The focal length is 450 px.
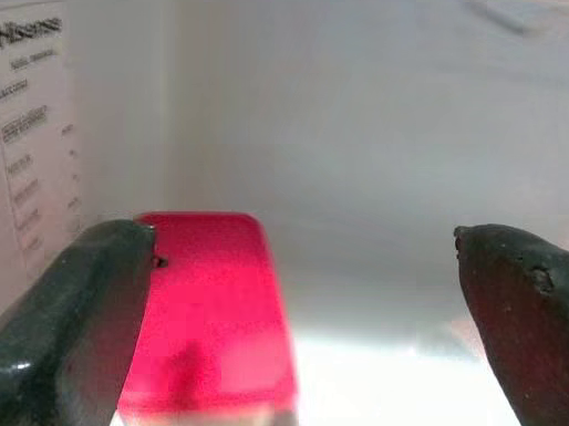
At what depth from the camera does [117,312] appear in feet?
0.244

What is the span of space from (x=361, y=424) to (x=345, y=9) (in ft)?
0.656

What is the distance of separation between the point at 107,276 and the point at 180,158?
218 millimetres

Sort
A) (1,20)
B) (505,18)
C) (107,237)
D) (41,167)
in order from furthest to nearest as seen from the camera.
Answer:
1. (505,18)
2. (41,167)
3. (1,20)
4. (107,237)

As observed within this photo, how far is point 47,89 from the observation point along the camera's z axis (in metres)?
0.153

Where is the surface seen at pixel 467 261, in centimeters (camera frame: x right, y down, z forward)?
(3.9, 1.0, 9.7)

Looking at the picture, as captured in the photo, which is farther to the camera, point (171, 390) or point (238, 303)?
point (238, 303)

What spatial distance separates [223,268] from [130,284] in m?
0.105

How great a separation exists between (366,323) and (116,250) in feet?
0.675

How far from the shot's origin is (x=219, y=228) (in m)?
0.202

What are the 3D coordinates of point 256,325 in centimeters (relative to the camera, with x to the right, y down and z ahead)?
(-1.1, 4.1, 16.7)

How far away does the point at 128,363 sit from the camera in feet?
0.275

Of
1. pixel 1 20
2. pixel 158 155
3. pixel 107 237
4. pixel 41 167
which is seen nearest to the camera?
pixel 107 237

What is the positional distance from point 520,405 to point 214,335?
10.2 centimetres

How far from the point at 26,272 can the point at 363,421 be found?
159 mm

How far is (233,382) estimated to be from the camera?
147 millimetres

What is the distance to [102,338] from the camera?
0.069m

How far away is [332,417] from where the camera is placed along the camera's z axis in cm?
21.2

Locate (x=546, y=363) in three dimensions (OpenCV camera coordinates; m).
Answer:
(0.040, 0.023, 0.071)

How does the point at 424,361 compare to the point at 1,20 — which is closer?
the point at 1,20

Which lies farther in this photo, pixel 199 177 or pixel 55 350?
pixel 199 177

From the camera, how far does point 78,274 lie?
68mm

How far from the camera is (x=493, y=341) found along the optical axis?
0.088 m
